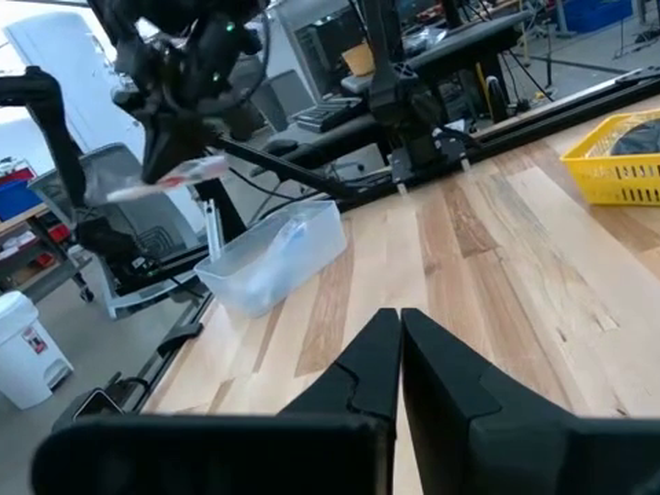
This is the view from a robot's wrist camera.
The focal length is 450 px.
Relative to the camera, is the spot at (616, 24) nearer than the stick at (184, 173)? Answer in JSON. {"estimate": false}
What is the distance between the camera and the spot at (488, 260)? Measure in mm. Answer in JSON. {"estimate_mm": 436}
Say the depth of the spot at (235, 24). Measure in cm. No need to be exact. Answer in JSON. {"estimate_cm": 49}
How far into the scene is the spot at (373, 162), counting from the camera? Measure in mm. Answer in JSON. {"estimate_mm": 1177}
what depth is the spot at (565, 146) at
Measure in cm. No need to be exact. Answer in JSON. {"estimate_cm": 60}
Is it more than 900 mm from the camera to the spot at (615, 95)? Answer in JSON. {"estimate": false}
